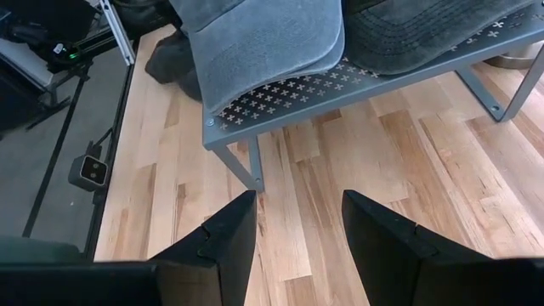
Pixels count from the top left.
> Checking: how far is the grey metal rack at (357, 76) from my camera right now, in cm?
I'd estimate 24.1cm.
> Checking: how far is the point at (300, 38) from my camera right now, in cm?
I'd estimate 19.8cm.
> Checking: how far is the point at (309, 21) from my camera right now, in cm?
I'd estimate 20.1cm.
> Checking: how far is the point at (388, 163) from my camera right now, in cm?
I'd estimate 33.6cm.
> Checking: how far is the point at (527, 31) from my camera right now, in cm?
I'd estimate 21.3cm.
> Checking: how far is the point at (398, 276) from my camera right now, in cm?
I'd estimate 6.7cm.
> What is the direct line distance between the grey metal rack at (357, 76) and the point at (405, 136), in cm?
It comes to 14.8cm.
> How far is the point at (405, 136) from me, looking through this camera, in cm?
That's 34.6cm.
